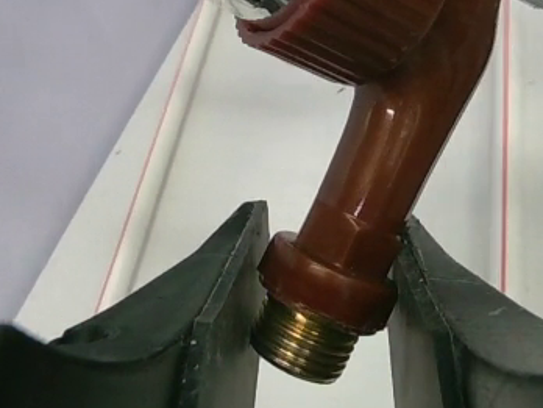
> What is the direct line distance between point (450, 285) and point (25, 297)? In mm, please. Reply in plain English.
Going straight from point (450, 285) to point (25, 297) covers 704 mm.
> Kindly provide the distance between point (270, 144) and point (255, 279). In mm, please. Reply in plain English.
The distance of point (270, 144) from point (255, 279) is about 514 mm.
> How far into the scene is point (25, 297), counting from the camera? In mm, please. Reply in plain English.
The distance from the camera to point (25, 297) comes out to 723 mm.
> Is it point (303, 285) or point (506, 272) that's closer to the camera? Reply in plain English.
Of the two, point (303, 285) and point (506, 272), the one nearest the camera is point (303, 285).
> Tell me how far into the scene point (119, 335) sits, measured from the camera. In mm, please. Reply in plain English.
Judging by eye, point (119, 335) is 77 mm from the camera.
